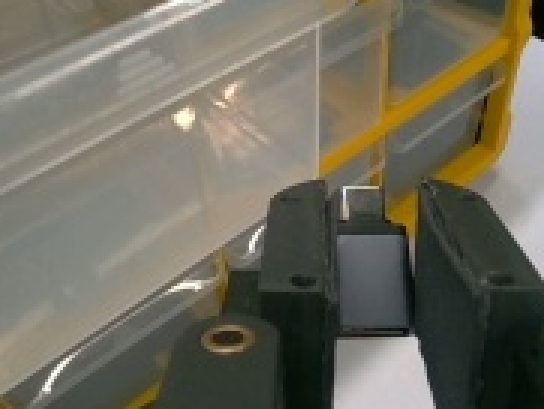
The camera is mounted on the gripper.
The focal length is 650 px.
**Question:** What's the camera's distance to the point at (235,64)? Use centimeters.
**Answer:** 13.3

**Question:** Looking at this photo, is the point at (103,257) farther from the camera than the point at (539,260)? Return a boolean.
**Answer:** False

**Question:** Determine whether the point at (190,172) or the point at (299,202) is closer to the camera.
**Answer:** point at (299,202)

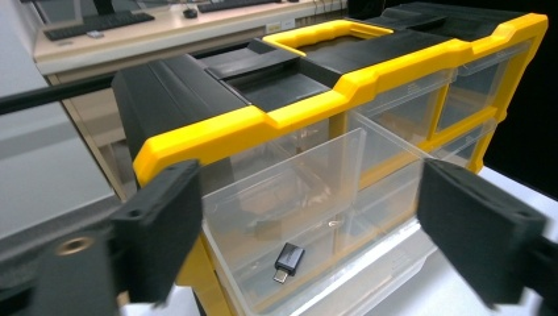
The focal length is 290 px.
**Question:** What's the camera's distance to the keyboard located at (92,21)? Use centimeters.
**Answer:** 131.7

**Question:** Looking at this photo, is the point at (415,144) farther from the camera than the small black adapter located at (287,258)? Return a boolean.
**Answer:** True

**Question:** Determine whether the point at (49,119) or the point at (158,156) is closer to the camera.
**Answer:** point at (158,156)

